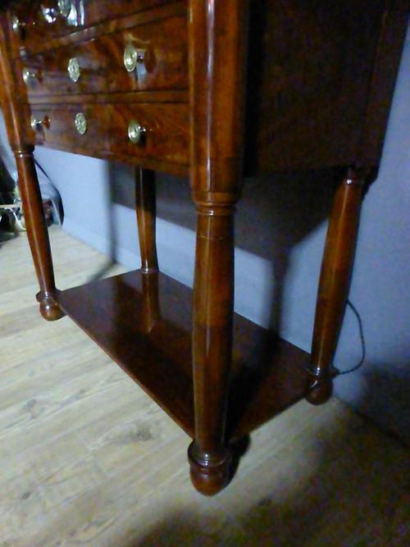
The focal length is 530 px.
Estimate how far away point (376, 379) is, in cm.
98.3
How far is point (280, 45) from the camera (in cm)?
67.3
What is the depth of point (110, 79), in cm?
80.5
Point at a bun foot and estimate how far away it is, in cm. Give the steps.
Location: (209, 470)
Opposite edges: (191, 443), (222, 490)
Size in the image = sqrt((222 - 191)^2 + (490 - 443)^2) = 56 px
Real size: about 9.0 cm
Depth = focal length * real size / size in the image = 530 * 9.0 / 56 = 85.2 cm
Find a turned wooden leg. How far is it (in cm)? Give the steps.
Location: (213, 344)
Opposite edges: (208, 494), (216, 207)
Size in the image = sqrt((216 - 208)^2 + (494 - 207)^2) = 287 px
Real size: about 40.9 cm
Depth = focal length * real size / size in the image = 530 * 40.9 / 287 = 75.5 cm
